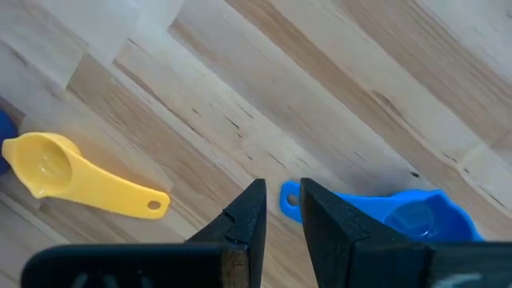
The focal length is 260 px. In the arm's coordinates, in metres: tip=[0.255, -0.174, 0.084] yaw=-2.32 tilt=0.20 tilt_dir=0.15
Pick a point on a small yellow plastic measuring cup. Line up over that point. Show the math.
Small yellow plastic measuring cup: at (54, 171)
Where the gripper would land: (294, 140)
Error right in the picture ≈ -0.204 m
Error up in the picture ≈ -0.032 m
Picture right, in the arm's axes = (cos(yaw), sin(yaw)) = (cos(-2.32), sin(-2.32)) = (-0.681, -0.732)
Picture up, in the arm's axes = (-sin(yaw), cos(yaw)) = (0.732, -0.681)
Move = error right × picture right + error up × picture up = -0.204 × (-0.681, -0.732) + (-0.032) × (0.732, -0.681) = (0.115, 0.171) m
Goal = tip + move = (0.255, -0.174) + (0.115, 0.171) = (0.370, -0.003) m
Distance to move = √(0.115² + 0.171²) = 0.206 m
Lined up already (within 0.02 m)? 0.206 ≥ 0.02, so no
